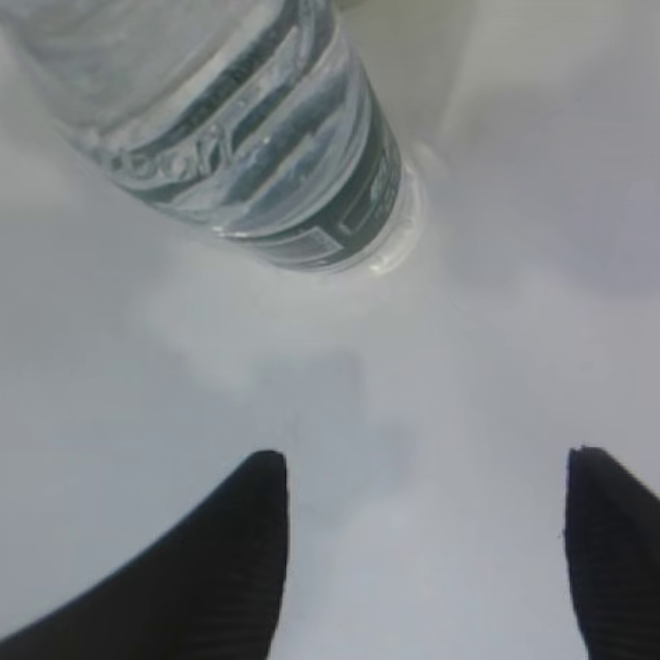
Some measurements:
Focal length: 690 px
Prompt: How big is the gap between the gripper tips and the bottle (meters)? No need to be exact.
Response: Close to 0.08 meters.

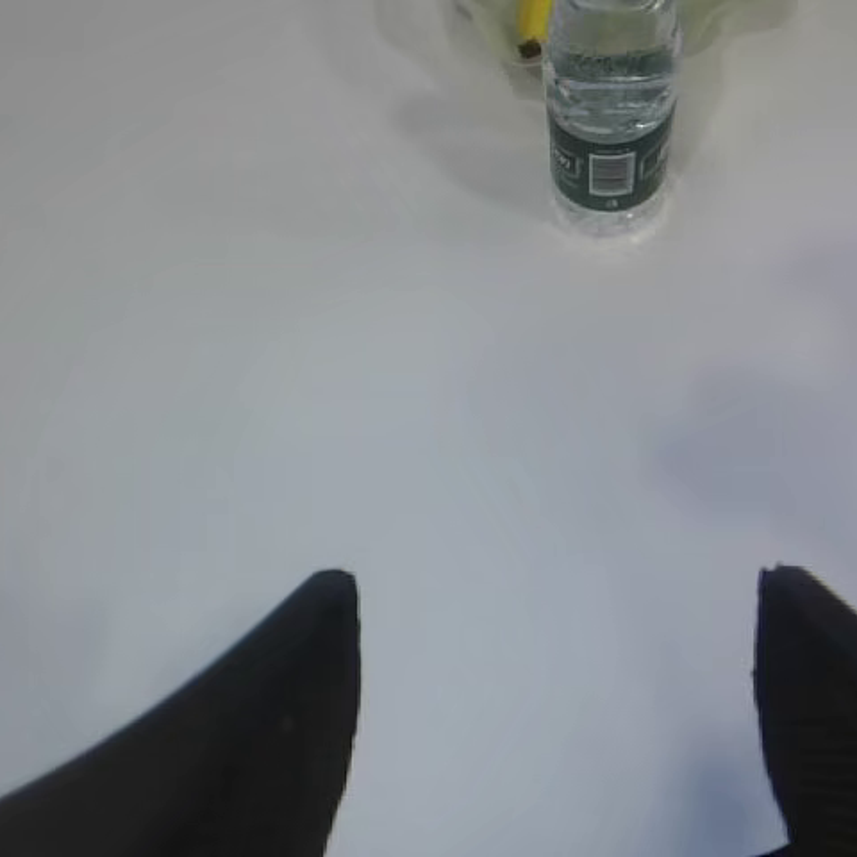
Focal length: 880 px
Prompt: How big is the gap between the gripper tips and the bottle (meters)? No need to be exact.
Response: Close to 0.29 meters.

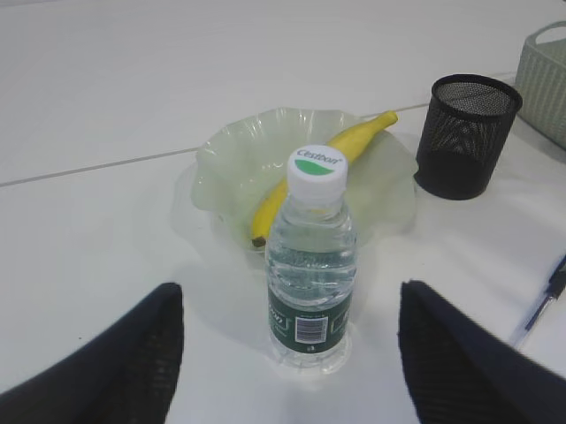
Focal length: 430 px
Prompt: How big is the gap between the gripper tips and the bottle (meters)? No need to be exact.
Response: Close to 0.13 meters.

